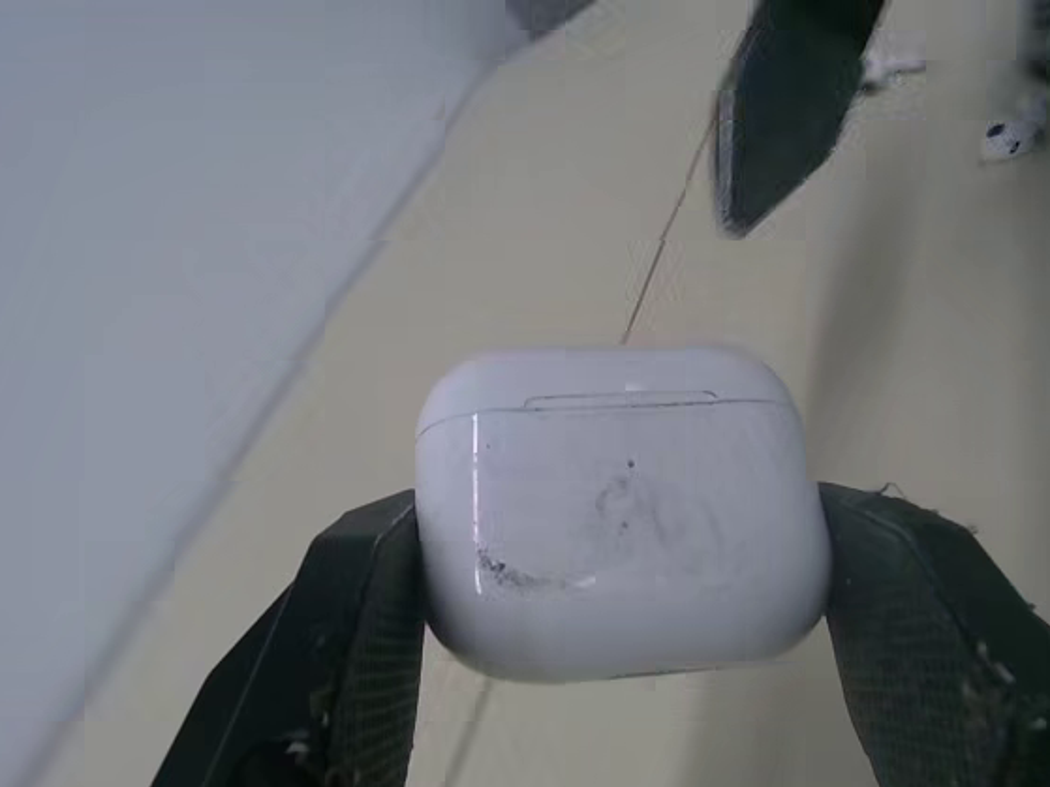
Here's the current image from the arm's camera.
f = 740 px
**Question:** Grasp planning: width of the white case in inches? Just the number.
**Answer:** 1.9

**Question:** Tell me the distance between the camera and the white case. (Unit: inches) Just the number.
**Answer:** 3.3

